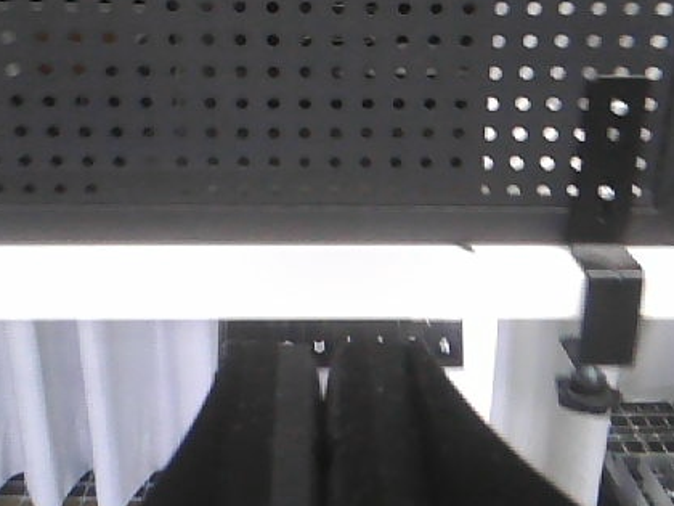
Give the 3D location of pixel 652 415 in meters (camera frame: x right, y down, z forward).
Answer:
(0.568, 0.290, 1.482)

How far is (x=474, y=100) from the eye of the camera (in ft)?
1.315

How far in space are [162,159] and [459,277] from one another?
16.7cm

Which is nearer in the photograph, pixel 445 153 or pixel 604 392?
pixel 445 153

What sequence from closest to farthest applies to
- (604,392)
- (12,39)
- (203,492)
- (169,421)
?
(203,492) → (12,39) → (604,392) → (169,421)

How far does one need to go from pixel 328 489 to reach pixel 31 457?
54.79 inches

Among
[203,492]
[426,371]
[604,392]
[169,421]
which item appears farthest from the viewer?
[169,421]

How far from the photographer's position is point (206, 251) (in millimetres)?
431

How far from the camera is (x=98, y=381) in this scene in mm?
1275

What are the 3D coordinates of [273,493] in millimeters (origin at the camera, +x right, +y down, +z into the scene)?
(-6, 24, 80)

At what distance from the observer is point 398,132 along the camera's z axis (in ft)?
1.352

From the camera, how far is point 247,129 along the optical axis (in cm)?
40.4

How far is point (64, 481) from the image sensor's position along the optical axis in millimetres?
1389

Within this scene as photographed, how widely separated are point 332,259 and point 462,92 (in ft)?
0.367

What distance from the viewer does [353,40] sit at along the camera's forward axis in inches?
15.19

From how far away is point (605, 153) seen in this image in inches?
16.25

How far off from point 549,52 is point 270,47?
0.139 meters

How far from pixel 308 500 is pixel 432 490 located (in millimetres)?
13

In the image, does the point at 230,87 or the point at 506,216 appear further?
the point at 506,216

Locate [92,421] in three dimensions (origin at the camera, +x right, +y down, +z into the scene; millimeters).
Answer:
(-396, 271, 1310)

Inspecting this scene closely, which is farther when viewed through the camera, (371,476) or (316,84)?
(316,84)

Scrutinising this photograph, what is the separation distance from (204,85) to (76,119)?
6.8 cm

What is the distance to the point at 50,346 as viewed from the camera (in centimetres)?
128.2
